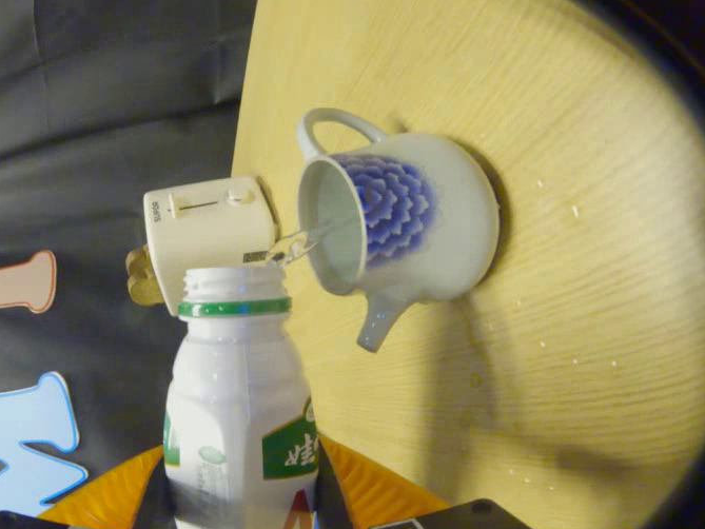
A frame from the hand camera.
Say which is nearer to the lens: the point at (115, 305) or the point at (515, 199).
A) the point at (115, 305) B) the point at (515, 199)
B
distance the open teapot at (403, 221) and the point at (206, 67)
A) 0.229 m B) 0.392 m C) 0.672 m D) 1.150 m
C
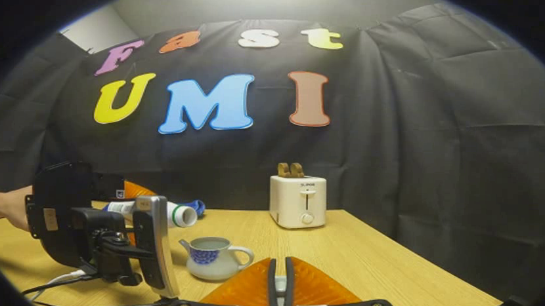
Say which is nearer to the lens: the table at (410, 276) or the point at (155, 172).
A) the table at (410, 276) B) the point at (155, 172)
A
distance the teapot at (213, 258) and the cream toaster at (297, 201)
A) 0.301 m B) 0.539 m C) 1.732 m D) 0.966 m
A
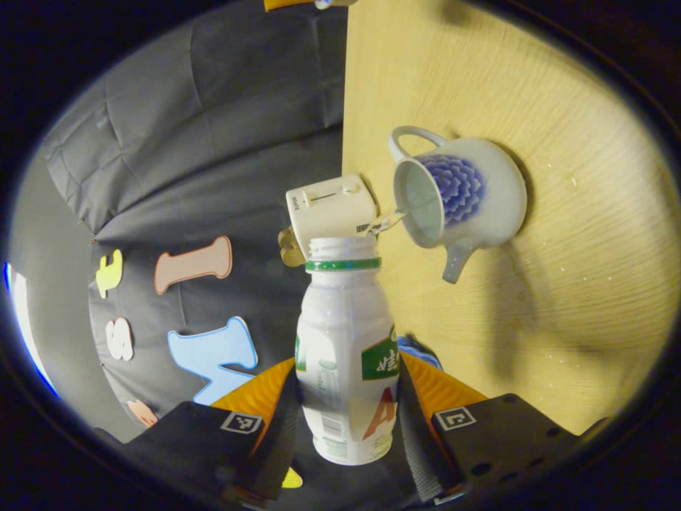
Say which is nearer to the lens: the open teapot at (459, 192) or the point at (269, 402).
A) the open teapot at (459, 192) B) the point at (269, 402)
B
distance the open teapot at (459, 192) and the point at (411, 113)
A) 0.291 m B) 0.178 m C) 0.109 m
B
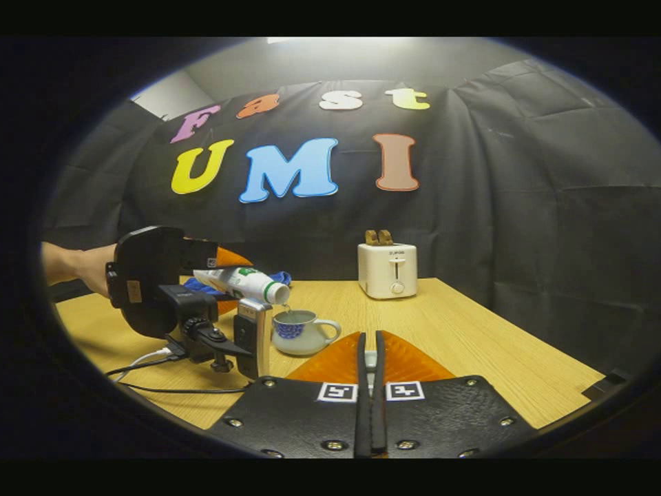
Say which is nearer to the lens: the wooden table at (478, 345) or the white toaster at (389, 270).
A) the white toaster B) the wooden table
B
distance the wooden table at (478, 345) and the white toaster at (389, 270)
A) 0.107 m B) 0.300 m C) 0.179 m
B
